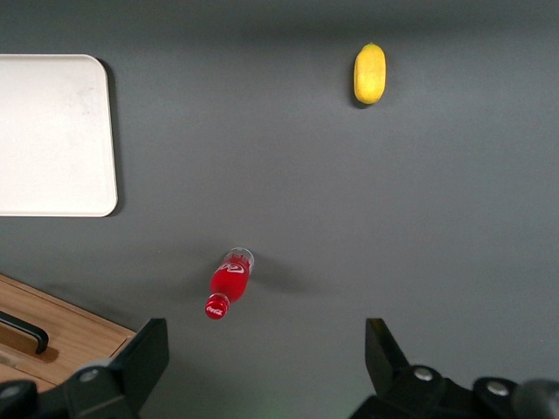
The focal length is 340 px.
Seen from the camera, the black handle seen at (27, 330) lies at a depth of 0.51 m.
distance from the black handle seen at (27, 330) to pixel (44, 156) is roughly 0.29 m
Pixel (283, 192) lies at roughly 0.58 m from the camera.
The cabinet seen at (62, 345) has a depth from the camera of 0.54 m.
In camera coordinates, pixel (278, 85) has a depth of 0.55 m.
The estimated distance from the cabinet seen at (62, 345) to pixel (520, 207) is 0.80 m.
